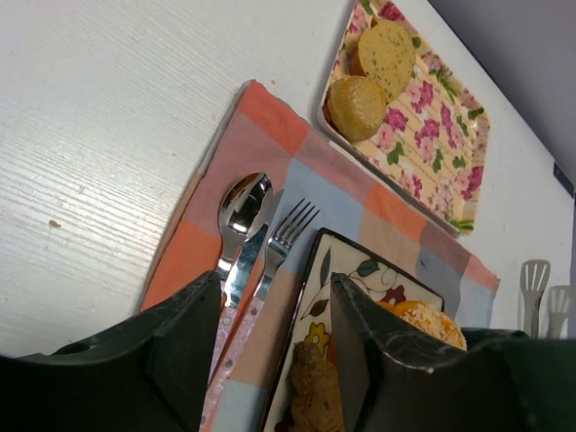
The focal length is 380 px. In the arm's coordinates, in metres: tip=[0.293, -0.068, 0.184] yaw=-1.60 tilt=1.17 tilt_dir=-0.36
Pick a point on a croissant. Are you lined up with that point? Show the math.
Croissant: at (320, 405)
Spot straight below the gripper: (146, 289)
Gap right in the picture ≈ 0.123 m
Gap up in the picture ≈ -0.086 m
Picture right, in the arm's axes = (cos(yaw), sin(yaw)) = (cos(-1.60), sin(-1.60)) = (-0.029, -1.000)
Picture up, in the arm's axes = (-sin(yaw), cos(yaw)) = (1.000, -0.029)
Move = gap right · picture right + gap up · picture up = 0.123 · (-0.029, -1.000) + (-0.086) · (1.000, -0.029) = (-0.090, -0.121) m
Target = tip + move = (0.293, -0.068) + (-0.090, -0.121) = (0.203, -0.189) m
Distance to move = √((-0.090)² + (-0.121)²) = 0.151 m
Lined up (within 0.02 m)? 0.151 ≥ 0.02, so no
